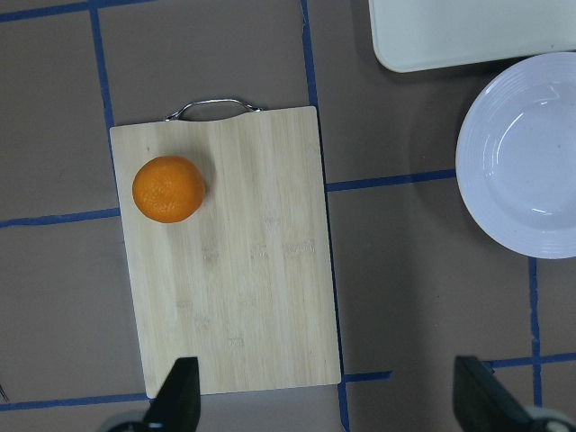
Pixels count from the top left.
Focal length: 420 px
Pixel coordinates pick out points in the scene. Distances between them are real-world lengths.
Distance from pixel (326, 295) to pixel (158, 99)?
Close to 30.6 centimeters.
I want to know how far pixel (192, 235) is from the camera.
Maybe 49.4 centimeters.
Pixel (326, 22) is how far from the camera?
About 47.6 centimeters from the camera.
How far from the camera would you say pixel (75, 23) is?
Around 48.5 centimeters.
